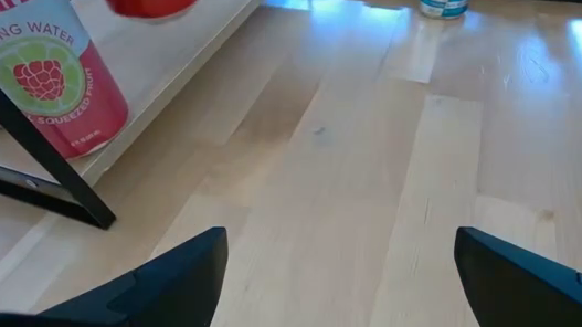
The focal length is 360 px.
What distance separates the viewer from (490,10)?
1.274 feet

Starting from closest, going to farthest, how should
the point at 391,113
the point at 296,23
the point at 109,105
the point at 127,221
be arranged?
the point at 109,105
the point at 127,221
the point at 391,113
the point at 296,23

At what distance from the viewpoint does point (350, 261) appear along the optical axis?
0.210 meters

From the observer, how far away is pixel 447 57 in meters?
0.338

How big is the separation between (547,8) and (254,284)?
1.380ft

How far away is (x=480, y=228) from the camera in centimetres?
21.5

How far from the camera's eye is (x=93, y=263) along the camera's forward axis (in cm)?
22.6

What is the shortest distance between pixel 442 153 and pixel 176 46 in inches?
9.12

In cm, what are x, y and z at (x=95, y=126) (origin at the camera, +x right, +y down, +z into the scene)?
(-11.4, -2.1, 21.2)

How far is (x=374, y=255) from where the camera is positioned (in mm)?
211

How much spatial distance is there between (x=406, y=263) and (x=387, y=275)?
0.58 inches

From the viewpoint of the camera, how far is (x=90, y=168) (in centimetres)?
21.8

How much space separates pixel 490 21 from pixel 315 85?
21.1cm

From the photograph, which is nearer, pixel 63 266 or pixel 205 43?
pixel 63 266

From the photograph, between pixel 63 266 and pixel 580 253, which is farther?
pixel 63 266

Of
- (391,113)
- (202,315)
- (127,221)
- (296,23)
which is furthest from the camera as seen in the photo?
(296,23)

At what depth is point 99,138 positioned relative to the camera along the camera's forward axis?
21.9 cm

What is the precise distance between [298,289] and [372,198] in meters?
0.080

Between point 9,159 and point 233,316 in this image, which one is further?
point 9,159

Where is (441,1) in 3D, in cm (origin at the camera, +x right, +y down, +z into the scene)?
(15.8, -17.0, 37.6)

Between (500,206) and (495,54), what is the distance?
18.0 cm

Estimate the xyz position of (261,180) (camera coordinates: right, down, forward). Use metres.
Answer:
(-0.021, 0.013, 0.259)

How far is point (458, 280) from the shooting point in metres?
0.195
